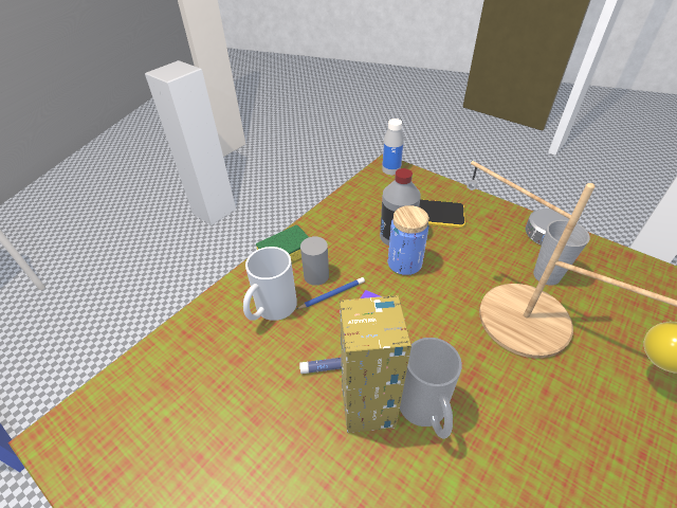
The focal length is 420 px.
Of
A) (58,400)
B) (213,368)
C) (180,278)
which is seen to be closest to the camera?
(213,368)

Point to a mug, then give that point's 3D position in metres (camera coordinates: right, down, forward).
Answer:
(271, 290), at (-0.104, 0.056, 0.647)

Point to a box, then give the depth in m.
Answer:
(372, 361), 0.441 m

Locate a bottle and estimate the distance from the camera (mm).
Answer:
(392,147), 942 mm

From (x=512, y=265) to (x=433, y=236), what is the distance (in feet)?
0.515

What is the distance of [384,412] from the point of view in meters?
0.532

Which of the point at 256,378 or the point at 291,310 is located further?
the point at 291,310

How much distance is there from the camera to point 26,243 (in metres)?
2.119

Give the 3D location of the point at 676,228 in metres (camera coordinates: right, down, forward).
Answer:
(1.464, -0.112, 1.814)

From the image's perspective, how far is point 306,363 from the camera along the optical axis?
624 mm

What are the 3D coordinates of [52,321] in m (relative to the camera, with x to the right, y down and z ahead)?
(-1.212, 0.285, 1.774)

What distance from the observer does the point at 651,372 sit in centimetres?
62.2

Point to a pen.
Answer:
(331, 293)

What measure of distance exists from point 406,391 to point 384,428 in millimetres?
71

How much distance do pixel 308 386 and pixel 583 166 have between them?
2.527 metres

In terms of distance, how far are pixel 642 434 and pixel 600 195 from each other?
6.938 feet

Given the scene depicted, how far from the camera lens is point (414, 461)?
1.770 ft

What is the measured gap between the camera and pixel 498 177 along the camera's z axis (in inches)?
22.24

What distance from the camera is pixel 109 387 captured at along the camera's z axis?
62.0cm

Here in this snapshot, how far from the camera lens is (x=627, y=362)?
0.634 metres
